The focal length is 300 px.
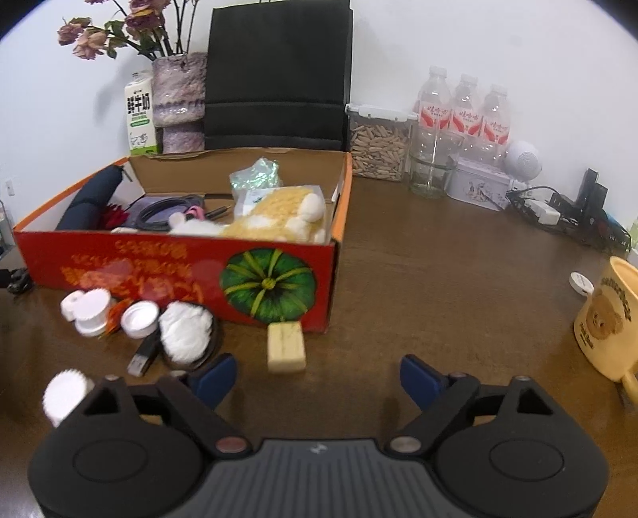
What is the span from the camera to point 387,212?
37.3cm

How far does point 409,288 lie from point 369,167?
1.009ft

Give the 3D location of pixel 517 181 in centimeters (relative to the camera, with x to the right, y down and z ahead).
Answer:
(38.7, -20.8, 46.1)

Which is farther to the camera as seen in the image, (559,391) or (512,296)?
(512,296)

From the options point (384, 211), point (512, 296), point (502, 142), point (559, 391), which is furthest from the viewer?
point (502, 142)

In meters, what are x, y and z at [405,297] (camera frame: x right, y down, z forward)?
(0.070, 0.008, 0.238)

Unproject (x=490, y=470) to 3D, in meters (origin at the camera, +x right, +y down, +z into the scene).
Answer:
(0.033, 0.036, 0.042)

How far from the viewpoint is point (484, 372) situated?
178 millimetres

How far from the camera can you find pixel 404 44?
0.401 meters

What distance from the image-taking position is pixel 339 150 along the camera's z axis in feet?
1.497

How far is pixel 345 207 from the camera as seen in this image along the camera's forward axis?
0.627 ft

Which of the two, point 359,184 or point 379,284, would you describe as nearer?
point 379,284

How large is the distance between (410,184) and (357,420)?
0.405 metres

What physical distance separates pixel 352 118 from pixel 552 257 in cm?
37.7

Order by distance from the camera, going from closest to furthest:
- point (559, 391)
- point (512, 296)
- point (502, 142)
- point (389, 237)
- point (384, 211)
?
1. point (559, 391)
2. point (512, 296)
3. point (389, 237)
4. point (384, 211)
5. point (502, 142)

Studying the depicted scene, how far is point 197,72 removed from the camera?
0.417 metres

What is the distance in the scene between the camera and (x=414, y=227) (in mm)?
344

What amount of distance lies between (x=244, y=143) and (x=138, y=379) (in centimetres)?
45.0

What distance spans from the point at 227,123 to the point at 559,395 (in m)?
0.593

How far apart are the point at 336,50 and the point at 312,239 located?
1.179 ft

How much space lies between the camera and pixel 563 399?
0.503ft

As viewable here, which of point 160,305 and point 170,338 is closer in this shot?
point 170,338

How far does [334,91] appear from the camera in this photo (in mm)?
394
